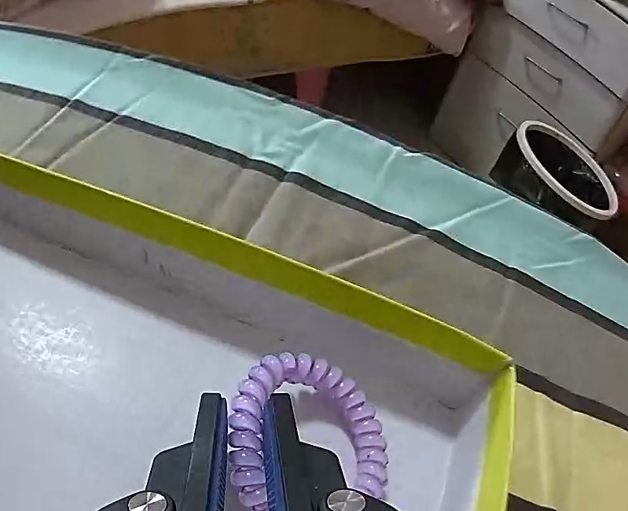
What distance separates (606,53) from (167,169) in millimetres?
932

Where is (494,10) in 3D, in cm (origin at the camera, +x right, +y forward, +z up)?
(41.5, 92.0, 53.8)

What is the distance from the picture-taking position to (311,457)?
0.089 metres

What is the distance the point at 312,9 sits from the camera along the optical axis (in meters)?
0.763

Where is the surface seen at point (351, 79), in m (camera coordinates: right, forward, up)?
(0.115, 1.279, 0.487)

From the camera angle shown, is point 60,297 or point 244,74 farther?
point 244,74

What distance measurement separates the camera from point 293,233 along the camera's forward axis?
192mm

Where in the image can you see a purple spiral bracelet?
[323, 383]

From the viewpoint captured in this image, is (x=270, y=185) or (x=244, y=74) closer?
(x=270, y=185)

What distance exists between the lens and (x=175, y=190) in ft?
0.631

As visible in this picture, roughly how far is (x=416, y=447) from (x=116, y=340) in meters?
0.102

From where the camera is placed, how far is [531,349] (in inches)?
7.22

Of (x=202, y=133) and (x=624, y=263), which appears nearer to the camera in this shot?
(x=202, y=133)

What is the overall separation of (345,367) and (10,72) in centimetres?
23.7

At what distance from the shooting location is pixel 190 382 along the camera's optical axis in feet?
0.458

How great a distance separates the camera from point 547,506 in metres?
0.141

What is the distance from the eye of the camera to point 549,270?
216 millimetres

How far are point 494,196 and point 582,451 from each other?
0.428ft
